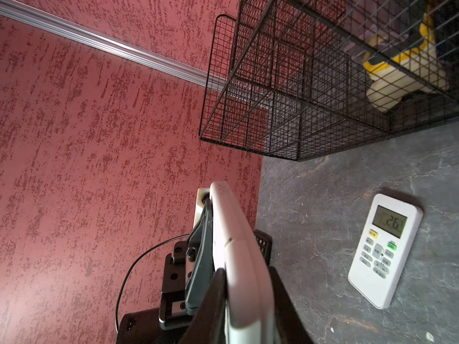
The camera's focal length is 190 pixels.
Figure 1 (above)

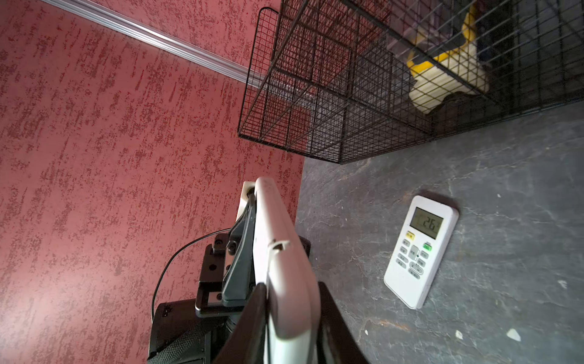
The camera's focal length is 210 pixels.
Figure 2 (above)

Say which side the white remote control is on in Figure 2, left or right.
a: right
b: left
a
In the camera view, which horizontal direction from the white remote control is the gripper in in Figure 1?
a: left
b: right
a
